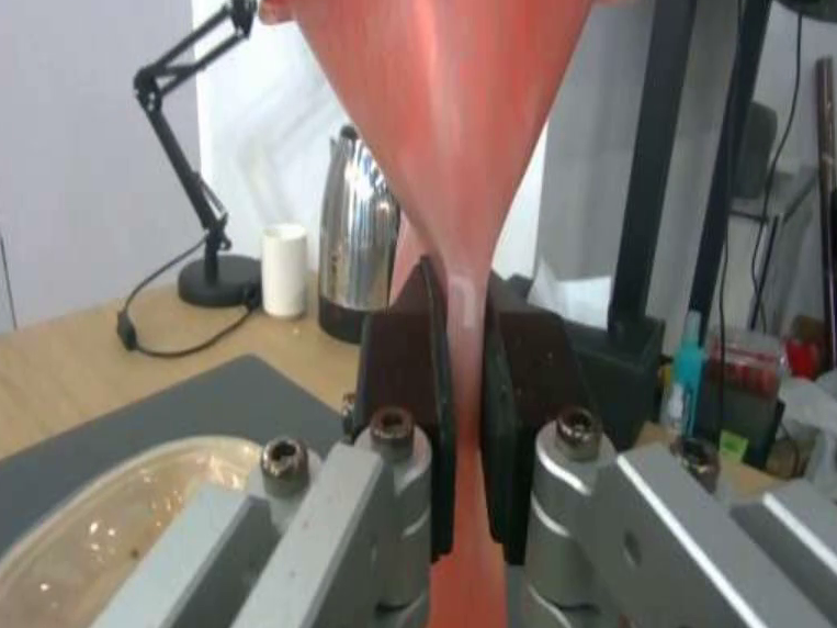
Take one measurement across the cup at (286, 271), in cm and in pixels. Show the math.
True size ≈ 6.7 cm
Edge pixels: (261, 271), (306, 271)
Size in the image = 306 - 261 = 45 px
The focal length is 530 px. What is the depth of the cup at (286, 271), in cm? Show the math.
Depth = focal length · true size / size in the image = 530 · 6.7 / 45 = 78.9 cm
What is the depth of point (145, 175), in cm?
117.8
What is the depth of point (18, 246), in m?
1.100
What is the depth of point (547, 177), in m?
0.696
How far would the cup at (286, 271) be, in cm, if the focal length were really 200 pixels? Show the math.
Depth = focal length · true size / size in the image = 200 · 6.7 / 45 = 29.8 cm
